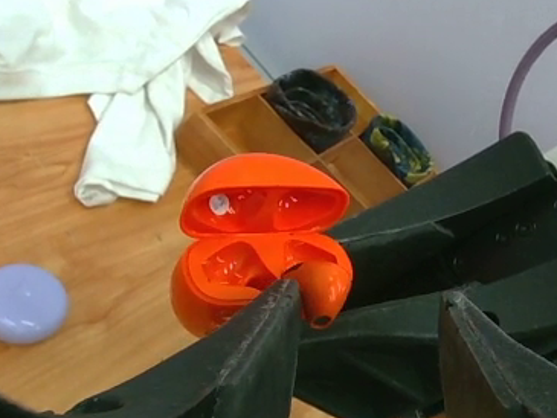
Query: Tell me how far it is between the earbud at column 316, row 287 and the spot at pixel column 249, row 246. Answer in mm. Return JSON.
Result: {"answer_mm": 20}
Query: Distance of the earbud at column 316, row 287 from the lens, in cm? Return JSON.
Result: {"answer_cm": 15.7}
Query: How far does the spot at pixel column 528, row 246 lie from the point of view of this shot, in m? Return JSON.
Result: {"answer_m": 0.195}
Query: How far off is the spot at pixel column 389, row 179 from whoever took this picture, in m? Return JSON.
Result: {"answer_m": 0.626}
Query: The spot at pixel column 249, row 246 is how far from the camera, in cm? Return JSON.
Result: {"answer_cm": 15.6}
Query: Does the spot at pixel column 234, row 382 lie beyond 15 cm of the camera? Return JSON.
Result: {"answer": false}
